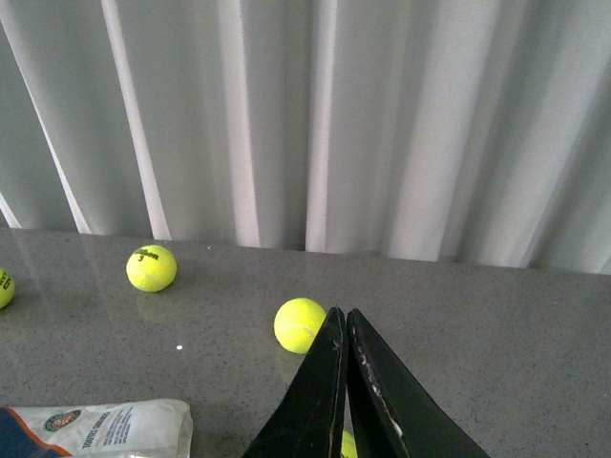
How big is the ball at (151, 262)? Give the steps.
Physical size ≈ 6.6 cm
Edges: (151, 245), (151, 291)
Size in pixels = 291 - 245 = 46 px
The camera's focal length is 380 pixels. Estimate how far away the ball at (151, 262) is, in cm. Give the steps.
Depth = focal length * physical size / size in pixels = 380 * 6.6 / 46 = 54.5 cm
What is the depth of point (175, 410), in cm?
34.1
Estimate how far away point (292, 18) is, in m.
0.507
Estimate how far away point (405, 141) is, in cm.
58.2
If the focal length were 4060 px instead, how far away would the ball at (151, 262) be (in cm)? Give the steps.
Depth = focal length * physical size / size in pixels = 4060 * 6.6 / 46 = 582.5 cm
